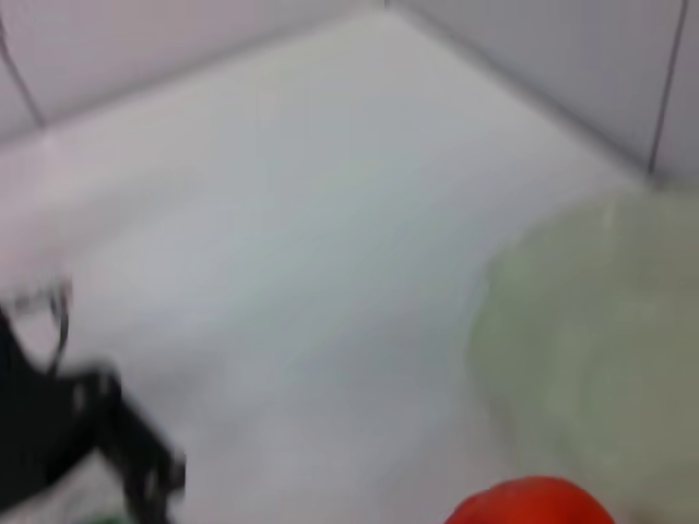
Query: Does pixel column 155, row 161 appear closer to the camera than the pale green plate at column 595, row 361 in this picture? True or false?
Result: false
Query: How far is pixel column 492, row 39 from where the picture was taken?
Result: 62.9 cm
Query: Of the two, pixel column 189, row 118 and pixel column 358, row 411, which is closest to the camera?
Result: pixel column 358, row 411
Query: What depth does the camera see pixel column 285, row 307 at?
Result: 47.8 cm
